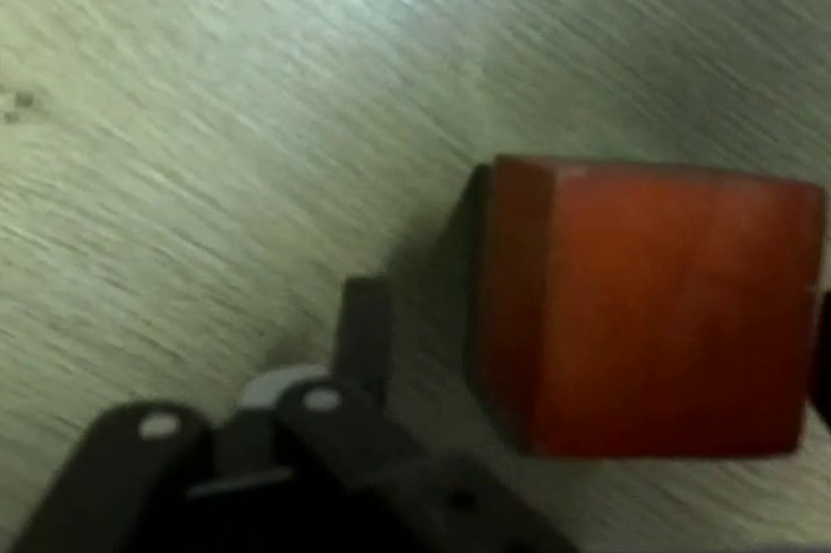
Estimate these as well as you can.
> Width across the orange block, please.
0.062 metres.
